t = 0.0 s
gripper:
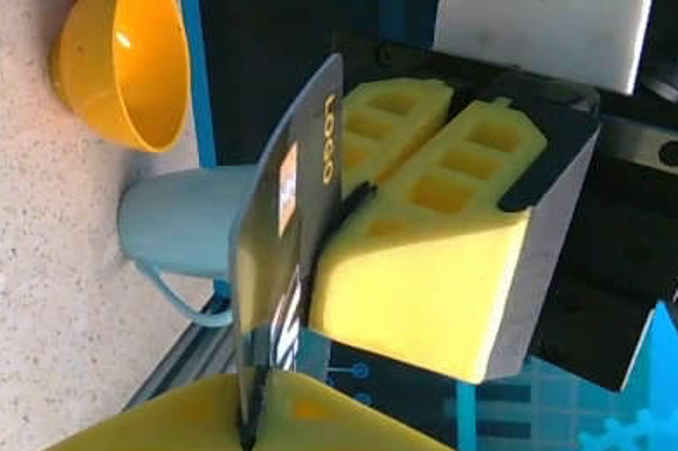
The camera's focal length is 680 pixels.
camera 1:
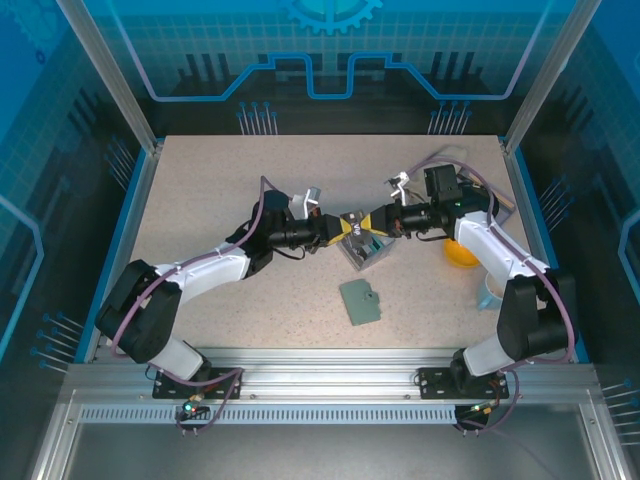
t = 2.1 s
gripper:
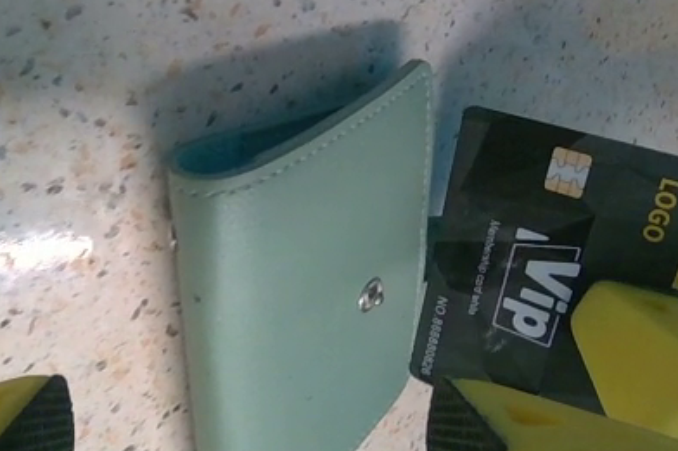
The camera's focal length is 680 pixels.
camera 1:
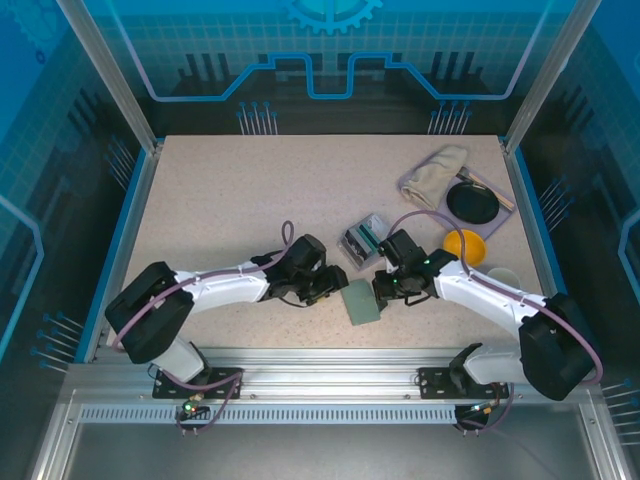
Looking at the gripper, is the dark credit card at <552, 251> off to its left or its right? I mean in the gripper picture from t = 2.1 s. right
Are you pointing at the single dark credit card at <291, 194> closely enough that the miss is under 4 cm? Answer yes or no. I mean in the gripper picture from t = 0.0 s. yes
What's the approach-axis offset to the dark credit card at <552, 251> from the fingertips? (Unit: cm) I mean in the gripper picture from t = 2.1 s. Close to 7.0 cm.
